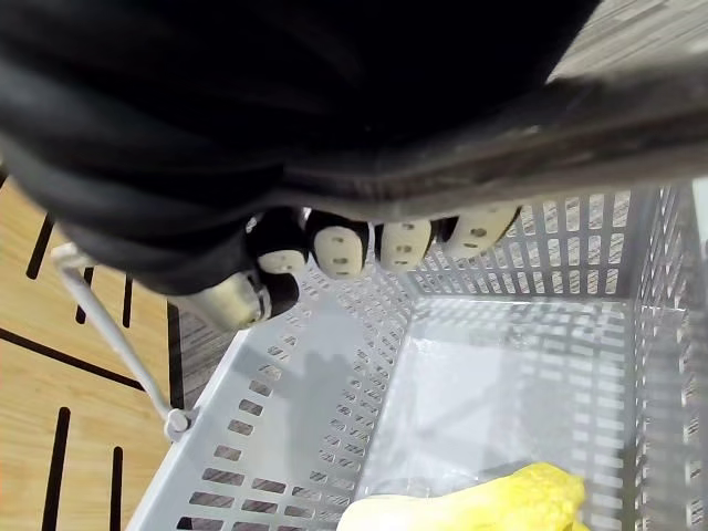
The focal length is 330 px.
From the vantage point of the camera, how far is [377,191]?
60 mm

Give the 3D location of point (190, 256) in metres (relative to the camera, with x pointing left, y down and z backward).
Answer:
(0.031, -0.005, -0.068)

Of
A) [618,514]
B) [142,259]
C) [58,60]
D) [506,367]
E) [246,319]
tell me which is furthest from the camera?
[506,367]

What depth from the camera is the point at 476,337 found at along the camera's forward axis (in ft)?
1.129

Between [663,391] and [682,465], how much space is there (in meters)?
0.054

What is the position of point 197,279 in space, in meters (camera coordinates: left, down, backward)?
(0.033, 0.000, -0.074)

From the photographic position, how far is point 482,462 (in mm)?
292

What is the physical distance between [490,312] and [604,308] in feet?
0.308

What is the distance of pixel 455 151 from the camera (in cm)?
5.3

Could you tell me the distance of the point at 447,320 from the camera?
36.1 cm

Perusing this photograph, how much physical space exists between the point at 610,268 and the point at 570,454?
5.96 inches

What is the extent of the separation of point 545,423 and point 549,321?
3.72 inches

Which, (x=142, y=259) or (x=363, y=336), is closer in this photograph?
(x=142, y=259)

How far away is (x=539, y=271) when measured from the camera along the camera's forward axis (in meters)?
0.293

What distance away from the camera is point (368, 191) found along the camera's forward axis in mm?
61

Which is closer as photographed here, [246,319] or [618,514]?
[246,319]

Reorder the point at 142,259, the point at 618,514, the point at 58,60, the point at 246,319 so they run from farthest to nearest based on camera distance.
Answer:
1. the point at 618,514
2. the point at 246,319
3. the point at 142,259
4. the point at 58,60

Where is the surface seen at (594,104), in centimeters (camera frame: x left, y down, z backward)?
(-3.3, -2.3, -4.4)

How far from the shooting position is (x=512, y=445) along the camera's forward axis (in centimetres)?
29.3

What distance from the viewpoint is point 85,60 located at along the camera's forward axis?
39mm

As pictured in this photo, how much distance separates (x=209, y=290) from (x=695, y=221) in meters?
0.174

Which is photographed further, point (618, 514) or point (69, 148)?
point (618, 514)

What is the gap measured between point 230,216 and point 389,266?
5.3 cm
